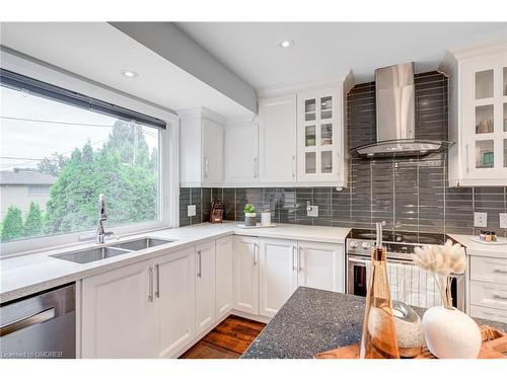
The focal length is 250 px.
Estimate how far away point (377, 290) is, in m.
0.542
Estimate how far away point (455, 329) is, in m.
0.554
